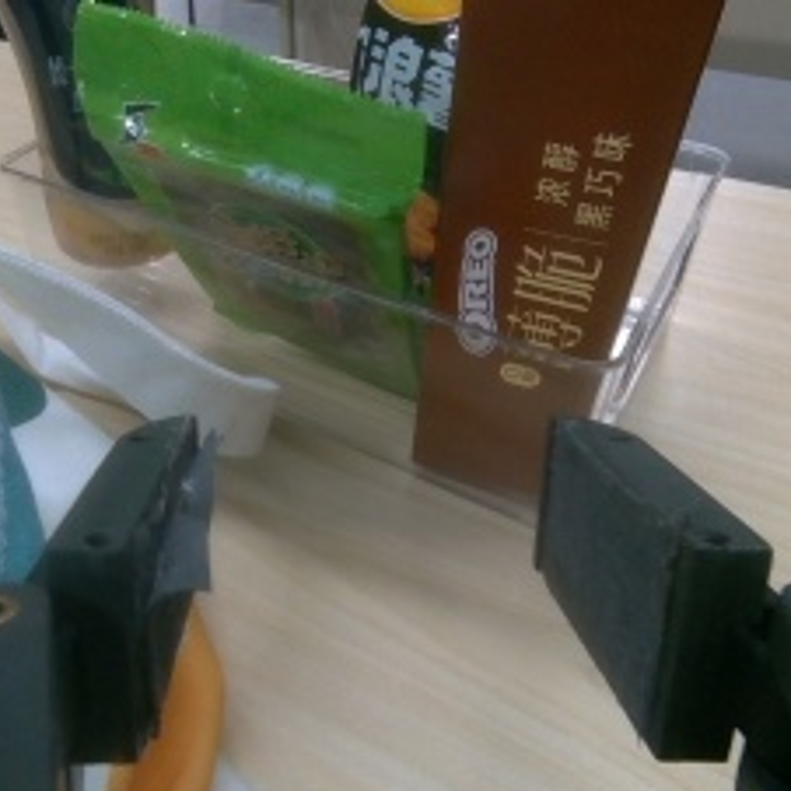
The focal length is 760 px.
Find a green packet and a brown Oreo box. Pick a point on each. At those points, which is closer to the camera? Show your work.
Green packet: pixel (271, 162), depth ~ 20.3 cm
Brown Oreo box: pixel (579, 68), depth ~ 16.6 cm
Compare the depths: 16.6 < 20.3
Answer: brown Oreo box
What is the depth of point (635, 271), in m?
0.193
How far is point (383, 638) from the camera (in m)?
0.239
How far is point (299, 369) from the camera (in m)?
0.307
